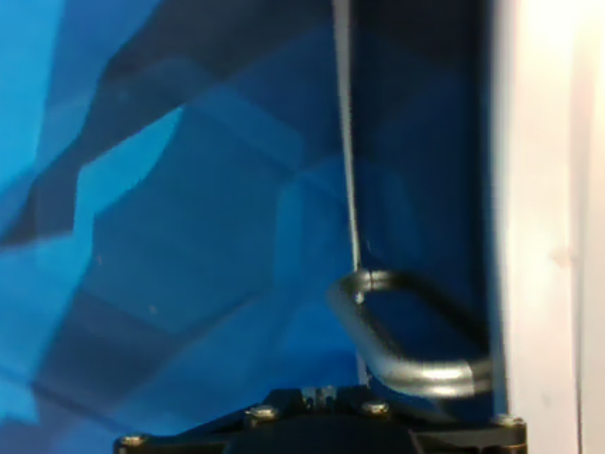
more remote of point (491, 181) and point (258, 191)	Point (258, 191).
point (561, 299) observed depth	7.6 inches.
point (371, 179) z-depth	17.8 inches.
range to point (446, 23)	17.4 inches.
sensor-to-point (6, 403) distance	17.5 inches.
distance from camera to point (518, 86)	7.1 inches.
